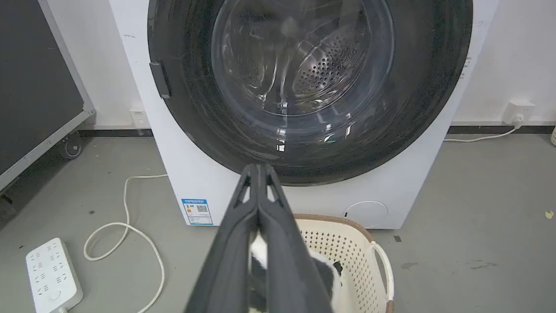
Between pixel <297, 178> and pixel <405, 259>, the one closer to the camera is pixel <297, 178>.
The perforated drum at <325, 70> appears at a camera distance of 44.9cm.
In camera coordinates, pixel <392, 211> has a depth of 61.8cm.
